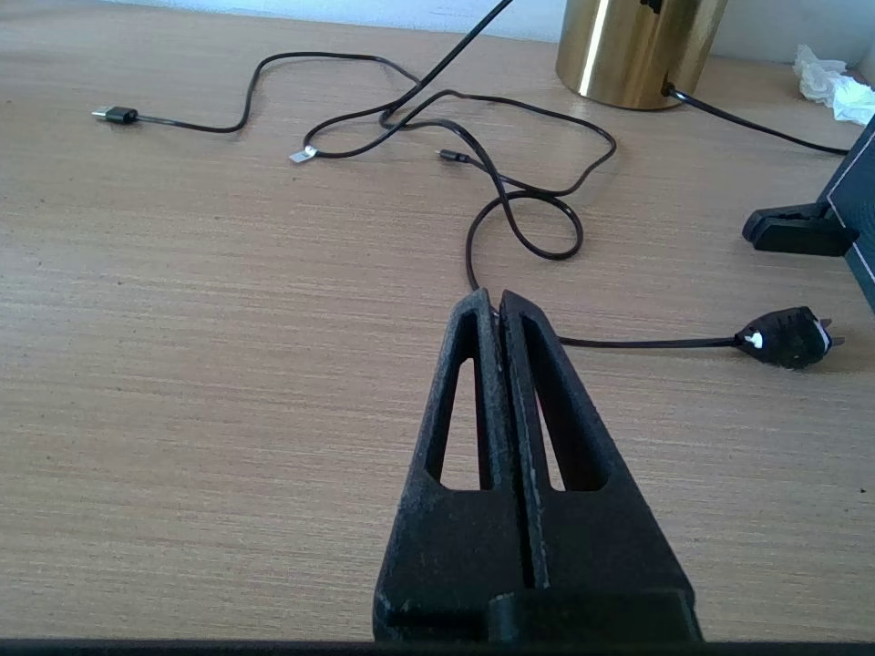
the black plug at (786, 340) broader than 2cm Answer: Yes.
Whats the length of the black plug at (786, 340)
[cm] Use a full sentence. Answer: In the real world, the longest dimension of the black plug at (786, 340) is about 4.9cm.
